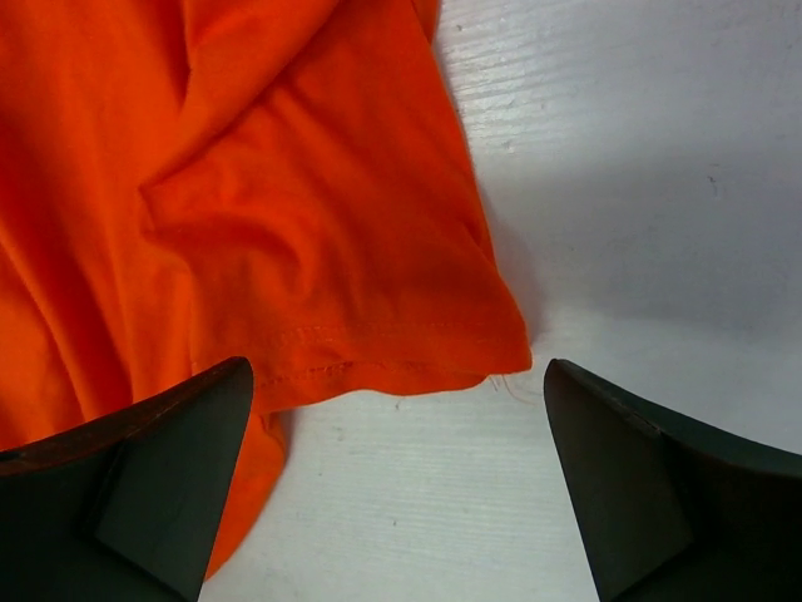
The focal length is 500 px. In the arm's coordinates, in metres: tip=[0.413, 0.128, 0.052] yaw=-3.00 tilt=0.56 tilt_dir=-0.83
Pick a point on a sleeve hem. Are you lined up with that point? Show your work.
Sleeve hem: at (376, 351)
Where the gripper would land: (421, 315)
Gap right in the picture ≈ -0.017 m
Gap up in the picture ≈ -0.018 m
Picture right, in the arm's axes = (cos(yaw), sin(yaw)) = (cos(-3.00), sin(-3.00)) = (-0.990, -0.141)
Picture up, in the arm's axes = (-sin(yaw), cos(yaw)) = (0.141, -0.990)
Move = gap right × picture right + gap up × picture up = -0.017 × (-0.990, -0.141) + (-0.018) × (0.141, -0.990) = (0.014, 0.020) m
Goal = tip + move = (0.413, 0.128) + (0.014, 0.020) = (0.427, 0.148) m
Length of the move = √(0.014² + 0.020²) = 0.024 m
Lined up (within 0.02 m)? 0.024 ≥ 0.02, so no
